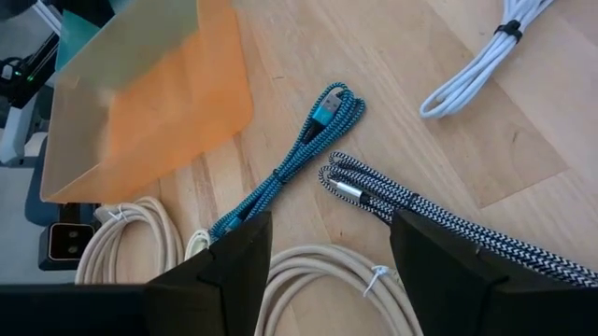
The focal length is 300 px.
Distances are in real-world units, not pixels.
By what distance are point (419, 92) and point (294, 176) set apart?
0.364 ft

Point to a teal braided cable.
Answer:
(299, 153)

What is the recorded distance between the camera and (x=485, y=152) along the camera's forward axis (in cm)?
18.0

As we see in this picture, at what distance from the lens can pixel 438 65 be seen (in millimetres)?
208

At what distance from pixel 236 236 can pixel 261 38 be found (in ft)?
0.905

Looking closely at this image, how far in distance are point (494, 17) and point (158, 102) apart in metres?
0.355

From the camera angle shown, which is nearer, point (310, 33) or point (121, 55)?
point (310, 33)

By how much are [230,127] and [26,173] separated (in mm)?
2705

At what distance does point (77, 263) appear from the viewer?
331 mm

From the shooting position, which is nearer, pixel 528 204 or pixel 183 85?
pixel 528 204

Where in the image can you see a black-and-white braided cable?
[424, 207]

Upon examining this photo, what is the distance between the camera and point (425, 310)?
82 mm

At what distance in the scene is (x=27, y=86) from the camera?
23.78 inches

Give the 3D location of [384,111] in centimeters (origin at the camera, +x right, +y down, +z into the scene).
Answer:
(6.1, -4.3, 22.0)

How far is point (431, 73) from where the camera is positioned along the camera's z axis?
20.9 cm

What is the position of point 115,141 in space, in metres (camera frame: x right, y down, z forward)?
(-0.249, -0.039, 0.407)

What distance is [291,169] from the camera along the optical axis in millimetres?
234

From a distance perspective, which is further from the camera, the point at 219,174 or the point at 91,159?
the point at 91,159

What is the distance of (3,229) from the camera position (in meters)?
2.108
